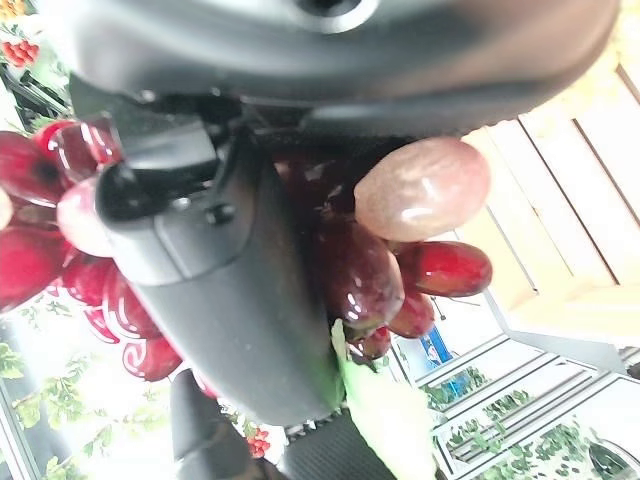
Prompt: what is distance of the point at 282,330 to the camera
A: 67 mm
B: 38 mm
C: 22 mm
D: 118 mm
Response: A

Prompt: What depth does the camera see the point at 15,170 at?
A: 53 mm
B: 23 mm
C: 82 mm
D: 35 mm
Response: C

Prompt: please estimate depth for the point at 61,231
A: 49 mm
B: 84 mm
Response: B

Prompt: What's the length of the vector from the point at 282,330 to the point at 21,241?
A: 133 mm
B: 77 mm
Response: B

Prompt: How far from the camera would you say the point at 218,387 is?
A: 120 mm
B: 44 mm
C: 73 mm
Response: C

